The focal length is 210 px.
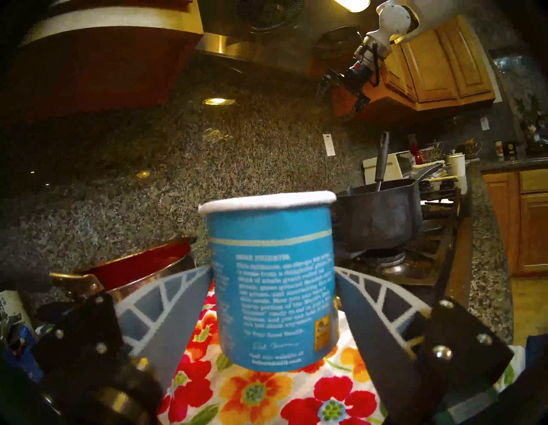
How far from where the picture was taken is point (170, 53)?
1.096 feet

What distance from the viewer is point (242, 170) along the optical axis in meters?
0.684

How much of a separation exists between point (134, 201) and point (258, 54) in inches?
24.85

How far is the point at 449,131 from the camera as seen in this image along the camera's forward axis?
1627 mm

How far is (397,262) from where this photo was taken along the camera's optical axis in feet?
1.015

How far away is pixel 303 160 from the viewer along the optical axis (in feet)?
2.921

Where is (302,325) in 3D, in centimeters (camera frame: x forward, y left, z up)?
(9.1, -1.3, -5.1)

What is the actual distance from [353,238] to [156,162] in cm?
49.6

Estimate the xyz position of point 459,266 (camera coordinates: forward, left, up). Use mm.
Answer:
(253, -262, -75)

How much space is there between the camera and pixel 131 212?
46.6 centimetres

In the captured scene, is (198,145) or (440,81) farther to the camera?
(440,81)

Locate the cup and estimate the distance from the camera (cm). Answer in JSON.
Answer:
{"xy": [272, 312], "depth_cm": 9.0}

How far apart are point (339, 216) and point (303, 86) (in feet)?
2.643

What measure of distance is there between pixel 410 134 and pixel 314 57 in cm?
156.0

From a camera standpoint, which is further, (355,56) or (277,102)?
(277,102)

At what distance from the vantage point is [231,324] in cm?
9.8

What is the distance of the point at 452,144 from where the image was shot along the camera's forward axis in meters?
1.626

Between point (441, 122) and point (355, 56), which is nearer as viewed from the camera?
point (355, 56)
